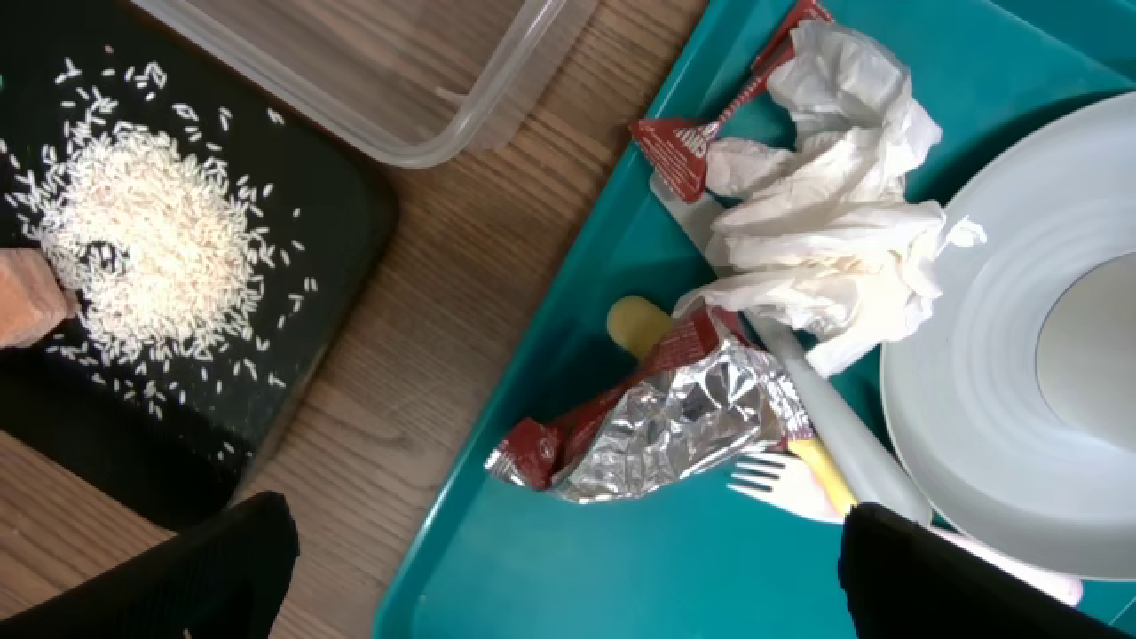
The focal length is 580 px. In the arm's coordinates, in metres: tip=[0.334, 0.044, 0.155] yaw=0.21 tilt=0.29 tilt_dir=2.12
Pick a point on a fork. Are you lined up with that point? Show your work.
Fork: pixel (774, 478)
Where the gripper would land: (603, 332)
Gap right in the image ≈ 0.075 m
Gap up in the image ≈ -0.062 m
Image right, in the arm's axes = (cos(yaw), sin(yaw)) = (cos(0.21), sin(0.21)) = (0.978, 0.208)
Image up, in the arm's axes = (-sin(yaw), cos(yaw)) = (-0.208, 0.978)
Move = gap right × image right + gap up × image up = 0.075 × (0.978, 0.208) + (-0.062) × (-0.208, 0.978) = (0.086, -0.045) m
New position = tip + move = (0.334, 0.044) + (0.086, -0.045) = (0.420, -0.001) m
Distance to move = √(0.086² + (-0.045)²) = 0.097 m
Lined up (within 0.02 m)? 0.097 ≥ 0.02, so no
